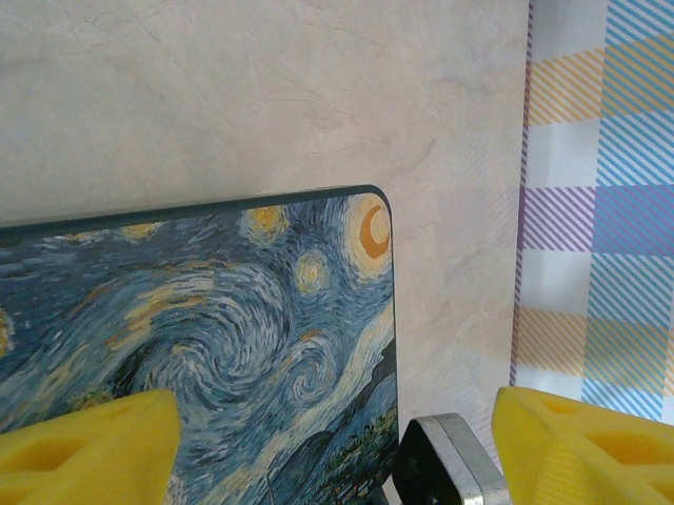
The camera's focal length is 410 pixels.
distance from camera to the tin at pixel [455, 463]? Reply in plain English.
The tin at pixel [455, 463] sits 0.158 m from the camera.

distance from camera to the point at [215, 452]? Reply in plain English.
The point at [215, 452] sits 0.109 m from the camera.

distance from camera to the point at [134, 447]? Reply in plain English.
The point at [134, 447] sits 0.074 m from the camera.

